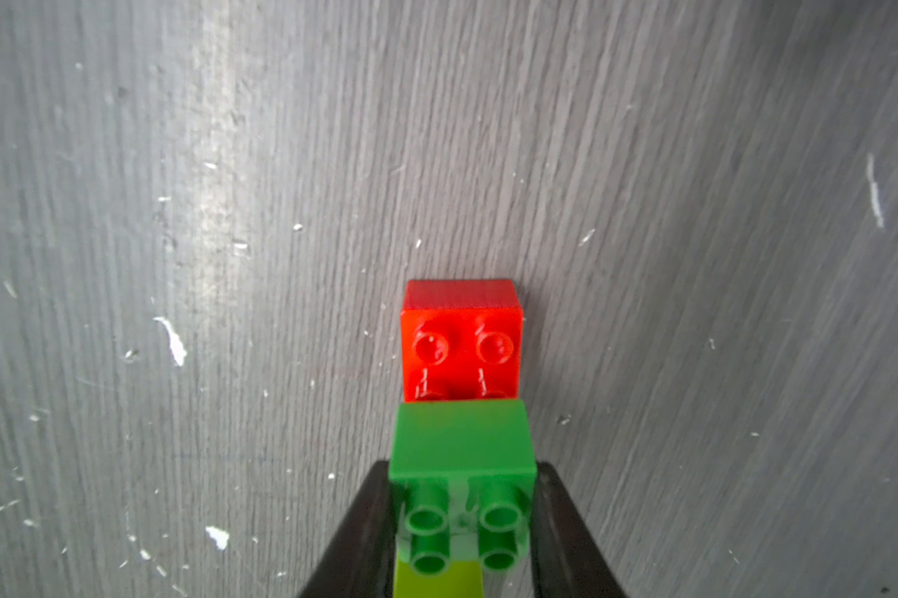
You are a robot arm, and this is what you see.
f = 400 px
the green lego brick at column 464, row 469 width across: 3.0 centimetres
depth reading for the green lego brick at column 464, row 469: 8.4 centimetres
